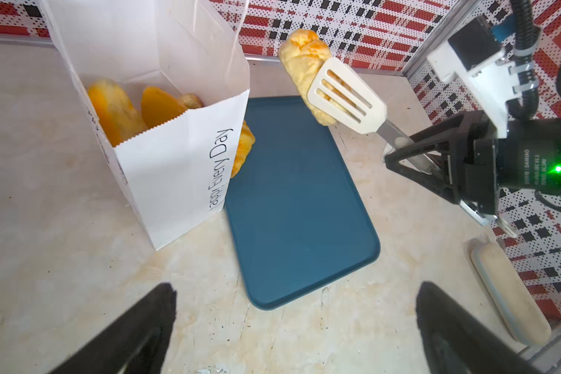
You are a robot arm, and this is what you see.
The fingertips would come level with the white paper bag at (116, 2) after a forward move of 26.3cm.
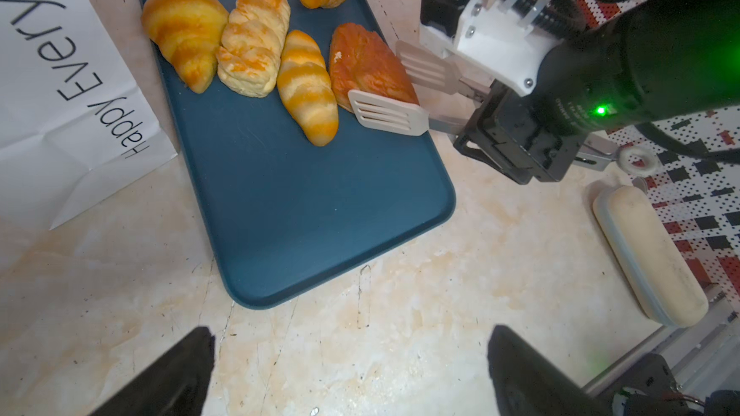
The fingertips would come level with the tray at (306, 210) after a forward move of 19.1cm.
